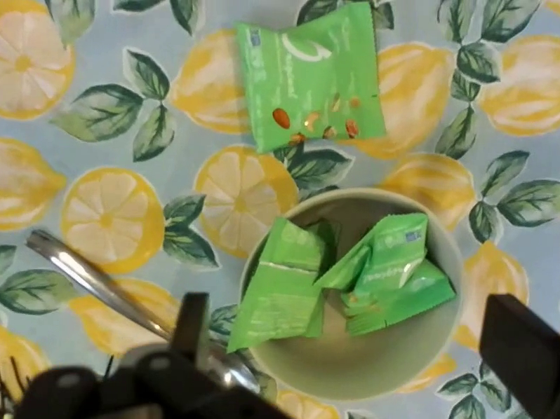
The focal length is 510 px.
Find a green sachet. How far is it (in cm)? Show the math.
Position in the image: (310, 64)
Endpoints: (245, 88), (376, 68)
Span in pixels = sqrt((376 - 245)**2 + (88 - 68)**2) = 133 px
Actual span ~ 9.0 cm
Depth = focal length * actual span / span in pixels = 510 * 9.0 / 133 = 34.5 cm
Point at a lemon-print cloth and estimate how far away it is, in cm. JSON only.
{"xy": [8, 116], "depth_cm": 35.0}
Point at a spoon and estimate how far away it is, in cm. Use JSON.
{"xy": [232, 373], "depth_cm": 38.3}
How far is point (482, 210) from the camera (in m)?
0.380
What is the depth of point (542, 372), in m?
0.129
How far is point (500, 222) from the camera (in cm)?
38.3
